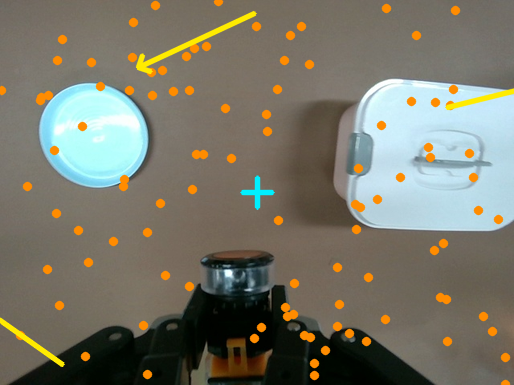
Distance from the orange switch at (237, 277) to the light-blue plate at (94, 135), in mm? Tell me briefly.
About 544 mm, straight-line.
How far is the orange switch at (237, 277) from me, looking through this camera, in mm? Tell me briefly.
About 138 mm from the camera.
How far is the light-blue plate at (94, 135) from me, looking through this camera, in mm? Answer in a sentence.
The camera is 571 mm from the light-blue plate at (94, 135).
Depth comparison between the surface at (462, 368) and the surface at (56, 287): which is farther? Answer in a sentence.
The farther one is the surface at (462, 368).
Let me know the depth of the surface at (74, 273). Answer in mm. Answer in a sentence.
It's roughly 618 mm from the lens.
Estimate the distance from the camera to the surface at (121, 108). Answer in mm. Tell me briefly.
566 mm or so.
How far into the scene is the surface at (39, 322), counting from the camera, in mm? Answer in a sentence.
The surface at (39, 322) sits about 627 mm away.
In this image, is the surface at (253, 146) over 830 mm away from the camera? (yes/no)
No
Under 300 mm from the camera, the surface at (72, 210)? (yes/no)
No
